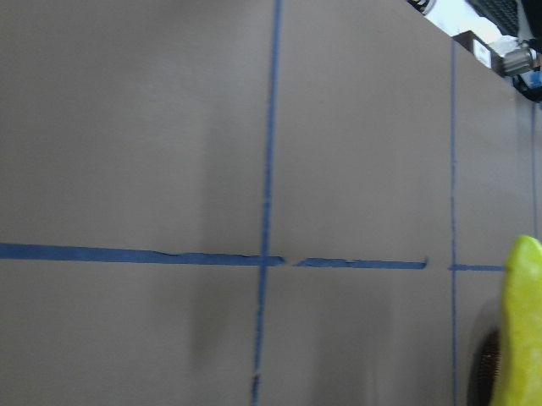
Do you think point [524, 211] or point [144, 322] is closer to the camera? point [144, 322]
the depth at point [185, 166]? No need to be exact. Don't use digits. thirty-four centimetres
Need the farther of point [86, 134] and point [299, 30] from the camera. point [299, 30]
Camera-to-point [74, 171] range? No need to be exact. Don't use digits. twenty-eight centimetres
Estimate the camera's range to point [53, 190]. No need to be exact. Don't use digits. twenty-seven centimetres
